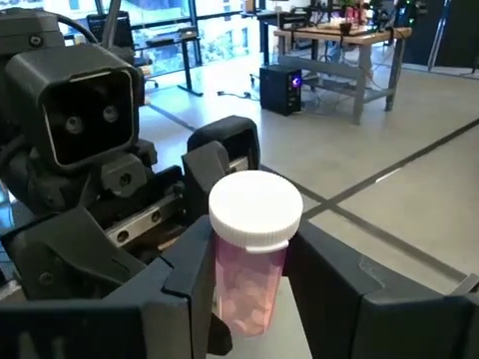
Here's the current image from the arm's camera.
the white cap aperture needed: 2.7 cm
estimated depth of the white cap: 8.9 cm
